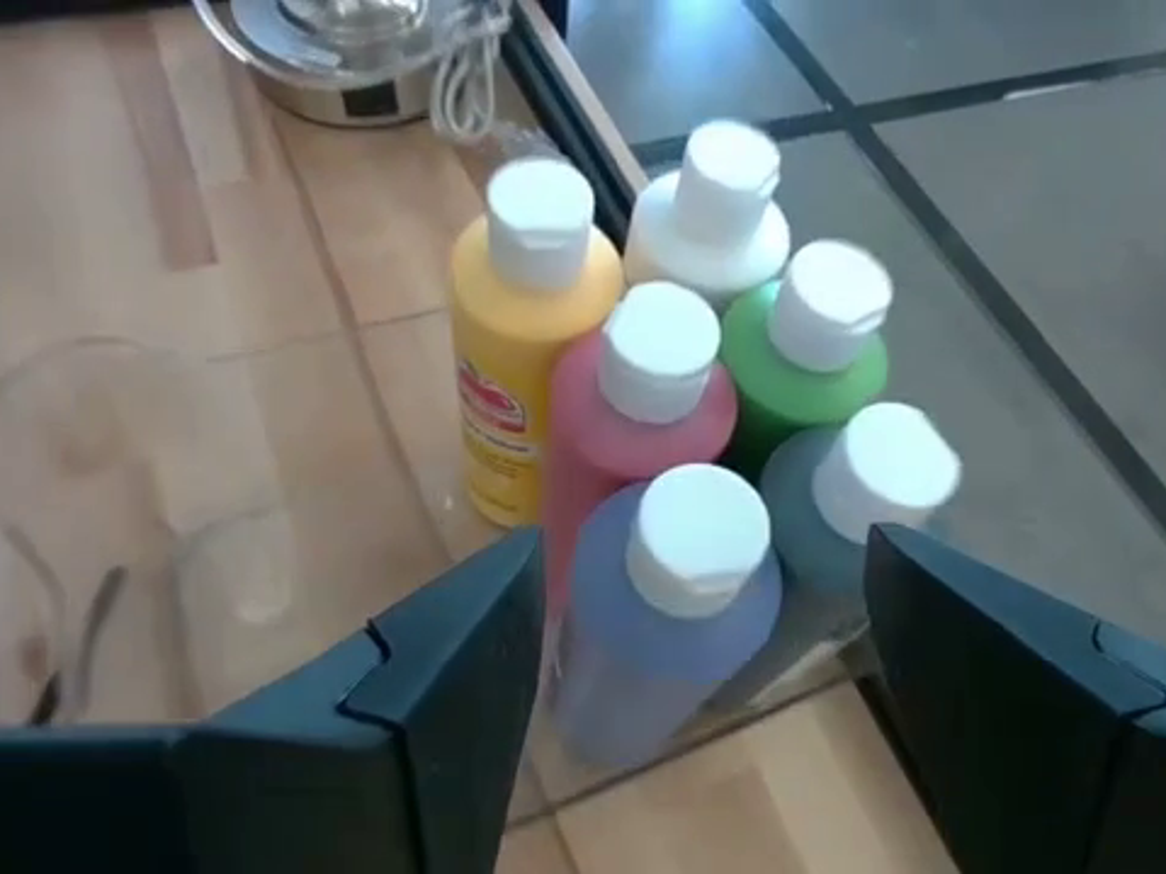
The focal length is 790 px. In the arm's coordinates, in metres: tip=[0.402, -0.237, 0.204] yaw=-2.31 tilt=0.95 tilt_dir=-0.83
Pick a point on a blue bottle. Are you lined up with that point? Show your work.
Blue bottle: at (691, 583)
Where the gripper would land if lowered vertically: (608, 799)
Error right in the picture ≈ 0.004 m
Error up in the picture ≈ 0.015 m
Picture right, in the arm's axes = (cos(yaw), sin(yaw)) = (cos(-2.31), sin(-2.31)) = (-0.674, -0.739)
Picture up, in the arm's axes = (-sin(yaw), cos(yaw)) = (0.739, -0.674)
Move = error right × picture right + error up × picture up = 0.004 × (-0.674, -0.739) + 0.015 × (0.739, -0.674) = (0.008, -0.013) m
Goal = tip + move = (0.402, -0.237) + (0.008, -0.013) = (0.410, -0.250) m
Distance to move = √(0.008² + (-0.013)²) = 0.015 m
Lined up (within 0.02 m)? 0.015 < 0.02, so yes
